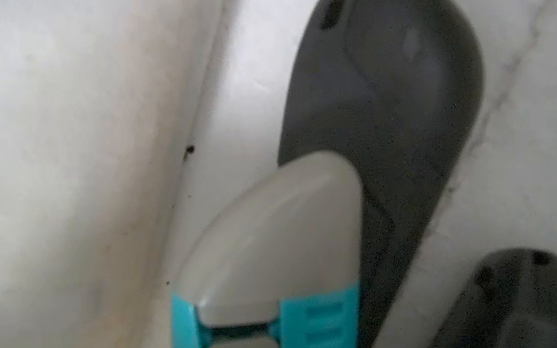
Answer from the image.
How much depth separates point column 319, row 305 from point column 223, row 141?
2.2 centimetres
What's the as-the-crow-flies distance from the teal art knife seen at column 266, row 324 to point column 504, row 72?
6.0 centimetres
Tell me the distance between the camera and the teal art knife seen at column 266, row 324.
6.8 centimetres
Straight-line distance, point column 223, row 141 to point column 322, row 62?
2.8 centimetres
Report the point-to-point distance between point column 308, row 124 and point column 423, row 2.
2.5 centimetres
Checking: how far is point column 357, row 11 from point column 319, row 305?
4.6 centimetres
